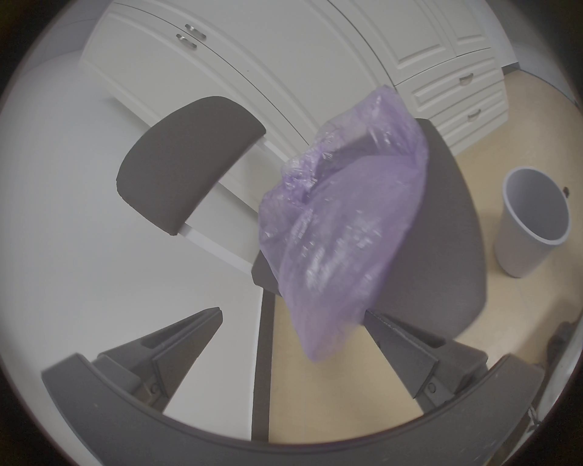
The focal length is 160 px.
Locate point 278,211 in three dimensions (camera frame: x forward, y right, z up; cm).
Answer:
(21.1, -1.8, 3.1)

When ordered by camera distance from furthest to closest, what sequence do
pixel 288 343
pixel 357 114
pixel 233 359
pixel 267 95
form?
1. pixel 288 343
2. pixel 233 359
3. pixel 267 95
4. pixel 357 114

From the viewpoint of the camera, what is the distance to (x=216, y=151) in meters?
0.313

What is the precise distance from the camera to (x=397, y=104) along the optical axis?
0.581 ft

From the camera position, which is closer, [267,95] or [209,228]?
[267,95]

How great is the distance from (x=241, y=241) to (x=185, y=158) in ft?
2.219

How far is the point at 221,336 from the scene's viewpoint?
543mm

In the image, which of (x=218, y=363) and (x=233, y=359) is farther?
(x=233, y=359)

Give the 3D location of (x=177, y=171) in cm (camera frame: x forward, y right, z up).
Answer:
(25.7, -22.6, 12.4)

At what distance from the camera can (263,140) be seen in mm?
426

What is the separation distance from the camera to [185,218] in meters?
0.270

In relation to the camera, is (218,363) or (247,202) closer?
(218,363)

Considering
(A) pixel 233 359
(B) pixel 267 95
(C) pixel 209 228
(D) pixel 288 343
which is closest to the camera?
(B) pixel 267 95

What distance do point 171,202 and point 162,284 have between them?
425 mm

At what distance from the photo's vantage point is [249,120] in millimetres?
373

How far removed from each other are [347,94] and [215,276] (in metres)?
0.906

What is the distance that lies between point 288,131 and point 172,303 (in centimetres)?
76.9

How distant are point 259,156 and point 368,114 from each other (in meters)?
0.467

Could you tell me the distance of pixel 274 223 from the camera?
0.195m

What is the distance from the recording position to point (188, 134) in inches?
10.80

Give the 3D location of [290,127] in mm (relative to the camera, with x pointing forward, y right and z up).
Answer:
(506, -4, 386)

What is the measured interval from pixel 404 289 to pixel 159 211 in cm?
36.9

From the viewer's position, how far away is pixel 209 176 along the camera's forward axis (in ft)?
1.004
